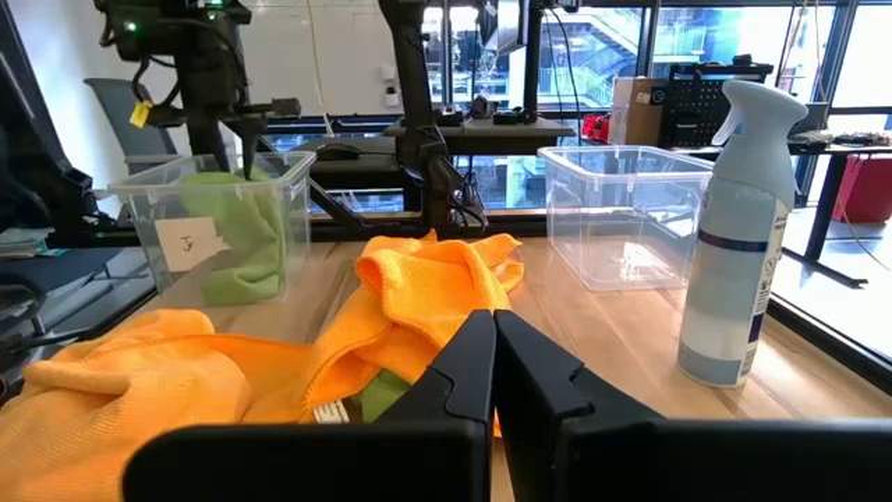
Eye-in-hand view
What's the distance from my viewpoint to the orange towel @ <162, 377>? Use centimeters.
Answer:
29.7 cm.
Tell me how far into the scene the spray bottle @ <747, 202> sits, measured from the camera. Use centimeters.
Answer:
33.0 cm.
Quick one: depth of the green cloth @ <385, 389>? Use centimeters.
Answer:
32.2 cm.
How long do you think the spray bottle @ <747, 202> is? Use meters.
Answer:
0.237 m.
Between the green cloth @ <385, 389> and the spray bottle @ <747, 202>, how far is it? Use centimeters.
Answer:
29.7 cm.
